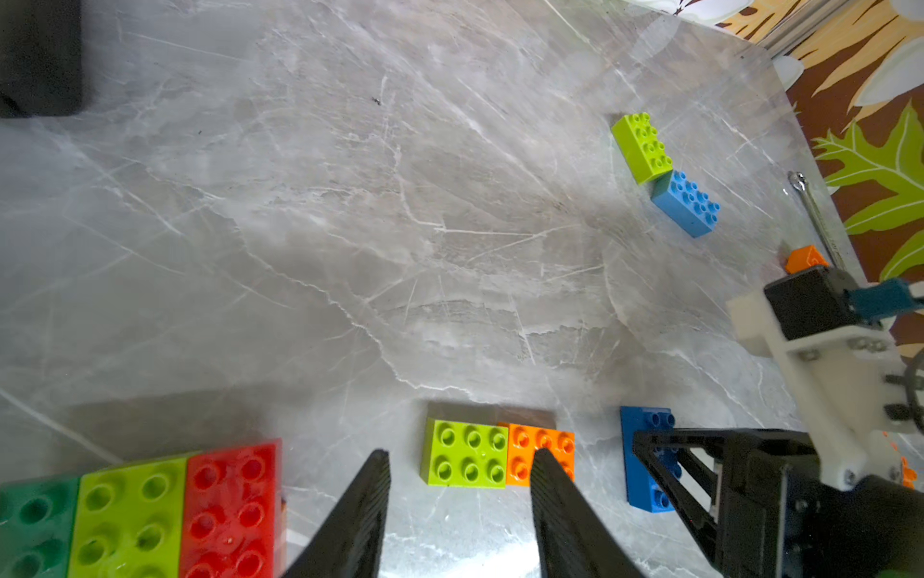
If the gripper were lined up over the lime-green plastic brick at column 463, row 460 but meant to reach the lime brick at column 130, row 500, which way should it shift in the image, right or left? Left
If the blue brick at column 678, row 197 and the lime-green plastic brick at column 463, row 460 were towed in a line straight toward the camera, would the lime-green plastic brick at column 463, row 460 be in front? Yes
If y grows downward from the top of the photo, does the orange brick at column 531, row 438 have a smaller y than the blue brick at column 678, row 197? No
If someone wrongly assumed the lime brick at column 130, row 500 and the blue brick at column 678, row 197 were equally far from the camera, would they overestimate or underestimate how big the blue brick at column 678, row 197 is compared with the lime brick at column 130, row 500? Underestimate
In a depth visualization where nearer surfaces are drawn brighter, which would appear brighter, the lime brick at column 130, row 500 or the orange brick at column 531, row 438? The lime brick
Pulling the blue brick at column 678, row 197 toward the side edge of the photo it's farthest from: left or right? Left
